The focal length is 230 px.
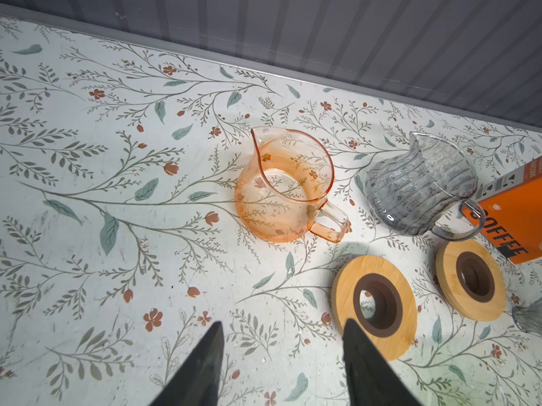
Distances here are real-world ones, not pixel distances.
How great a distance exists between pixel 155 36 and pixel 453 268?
1.747ft

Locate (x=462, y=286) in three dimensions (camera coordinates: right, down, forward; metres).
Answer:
(0.241, 0.098, 0.273)

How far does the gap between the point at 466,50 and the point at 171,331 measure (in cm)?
58.8

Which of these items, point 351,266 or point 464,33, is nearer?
point 351,266

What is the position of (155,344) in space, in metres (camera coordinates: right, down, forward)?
(-0.103, 0.119, 0.211)

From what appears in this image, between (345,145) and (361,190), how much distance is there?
0.239 feet

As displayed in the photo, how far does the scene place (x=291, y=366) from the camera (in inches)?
8.92

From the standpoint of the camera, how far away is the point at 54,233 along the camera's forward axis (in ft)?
0.74

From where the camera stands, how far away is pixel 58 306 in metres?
0.21

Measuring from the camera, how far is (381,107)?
15.86 inches

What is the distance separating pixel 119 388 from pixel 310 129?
346 mm

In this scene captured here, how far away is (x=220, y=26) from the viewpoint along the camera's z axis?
0.36m

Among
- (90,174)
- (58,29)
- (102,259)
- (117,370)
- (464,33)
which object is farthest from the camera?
(464,33)

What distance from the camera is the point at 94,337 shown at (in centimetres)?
20.5

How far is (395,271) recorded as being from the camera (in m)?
0.26

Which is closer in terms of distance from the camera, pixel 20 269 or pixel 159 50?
pixel 20 269

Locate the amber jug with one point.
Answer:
[285, 186]

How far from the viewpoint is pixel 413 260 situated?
30.2 cm
